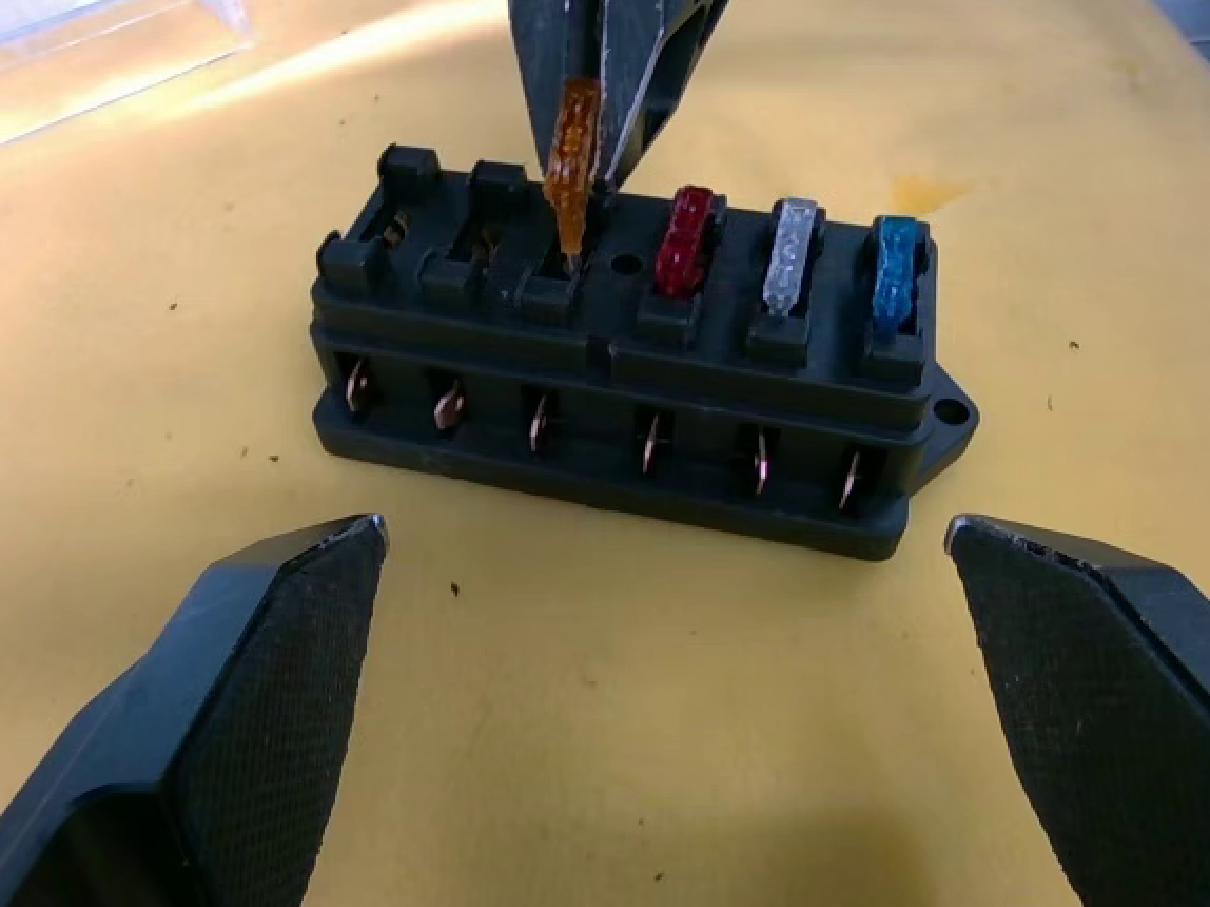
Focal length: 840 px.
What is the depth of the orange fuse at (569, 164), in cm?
11.3
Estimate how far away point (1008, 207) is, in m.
0.170
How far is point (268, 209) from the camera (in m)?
0.183
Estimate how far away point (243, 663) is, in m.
0.067
